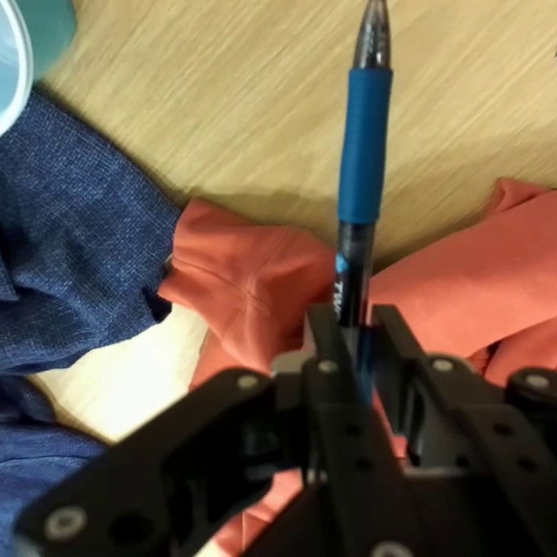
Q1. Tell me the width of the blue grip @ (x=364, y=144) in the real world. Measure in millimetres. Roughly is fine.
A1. 11 mm

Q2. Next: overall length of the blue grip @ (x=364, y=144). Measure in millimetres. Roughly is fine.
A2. 39 mm

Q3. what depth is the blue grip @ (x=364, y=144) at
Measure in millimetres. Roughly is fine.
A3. 148 mm

